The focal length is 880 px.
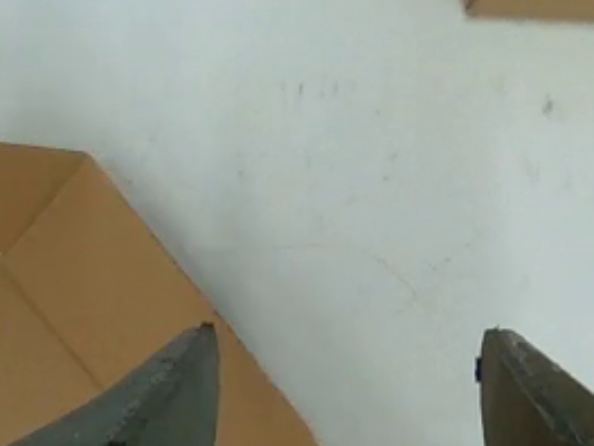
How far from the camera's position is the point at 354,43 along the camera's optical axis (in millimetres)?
376

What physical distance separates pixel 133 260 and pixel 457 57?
165 mm

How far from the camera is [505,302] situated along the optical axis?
35.2cm

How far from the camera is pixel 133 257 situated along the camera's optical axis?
315 millimetres

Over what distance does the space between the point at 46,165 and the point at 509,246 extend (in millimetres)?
183

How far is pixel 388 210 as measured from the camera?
1.174 feet

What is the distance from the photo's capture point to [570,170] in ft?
1.213

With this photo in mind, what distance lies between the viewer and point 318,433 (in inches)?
13.07

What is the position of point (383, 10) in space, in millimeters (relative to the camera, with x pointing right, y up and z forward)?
(38, 92, 381)

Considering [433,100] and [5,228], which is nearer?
[5,228]

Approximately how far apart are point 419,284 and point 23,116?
170 millimetres

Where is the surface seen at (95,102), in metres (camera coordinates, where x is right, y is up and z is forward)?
(-0.080, 0.048, 0.359)

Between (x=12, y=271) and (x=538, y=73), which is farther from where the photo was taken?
(x=538, y=73)

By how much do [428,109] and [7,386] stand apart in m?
0.199

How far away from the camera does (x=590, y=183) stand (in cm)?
36.9

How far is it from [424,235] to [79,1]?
171 mm

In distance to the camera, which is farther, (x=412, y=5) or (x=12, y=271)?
(x=412, y=5)

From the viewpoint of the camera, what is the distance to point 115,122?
1.175 feet

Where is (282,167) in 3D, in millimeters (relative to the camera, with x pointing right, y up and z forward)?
(-5, 22, 359)

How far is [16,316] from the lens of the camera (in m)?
0.334

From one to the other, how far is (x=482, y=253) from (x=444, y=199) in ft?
0.089
